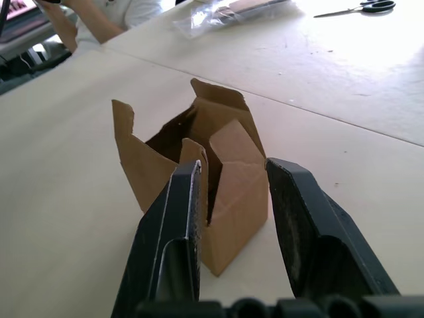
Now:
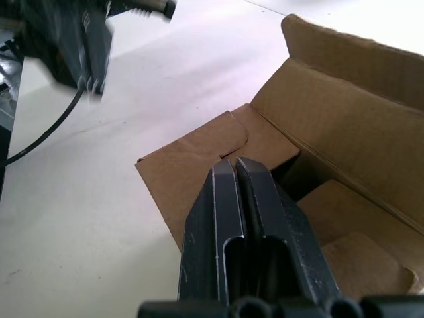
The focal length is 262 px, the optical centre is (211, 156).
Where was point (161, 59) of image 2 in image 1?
[79, 121]
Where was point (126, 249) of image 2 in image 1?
[83, 259]
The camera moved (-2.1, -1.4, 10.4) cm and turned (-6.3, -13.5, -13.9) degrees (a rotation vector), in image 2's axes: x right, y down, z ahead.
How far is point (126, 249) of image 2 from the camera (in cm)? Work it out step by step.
Same point in image 1: (83, 259)
Lens distortion: small
Corrected for the turn = (83, 259) rotated by (6.3, 13.5, 13.9) degrees = (140, 197)
Disparity in y = 197 - 249 = -52 px
Pixels from centre = 197 - 156 = 41 px
Depth = (focal length * move down - pixels from centre * move ahead) / disparity = (262 * (-1.4) - 41 * 10.4) / (-52) = (-366.8 - 426.4) / (-52) = -793.2 / (-52) = 15.3 cm
